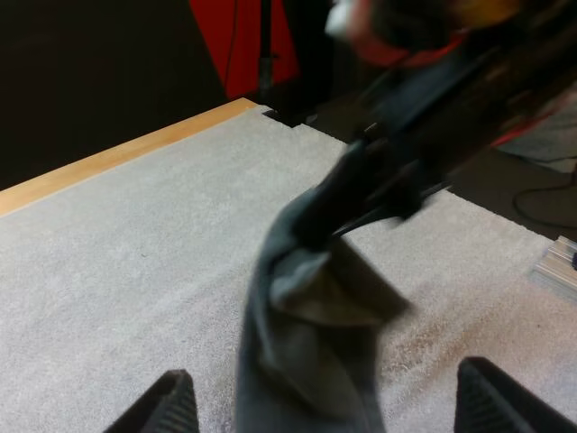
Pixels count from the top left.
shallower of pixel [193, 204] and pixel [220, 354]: pixel [220, 354]
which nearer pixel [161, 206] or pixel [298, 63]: pixel [161, 206]
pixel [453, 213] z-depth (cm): 72
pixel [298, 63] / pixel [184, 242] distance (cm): 83
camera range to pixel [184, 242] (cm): 64
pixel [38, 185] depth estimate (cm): 73
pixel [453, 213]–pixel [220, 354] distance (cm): 37
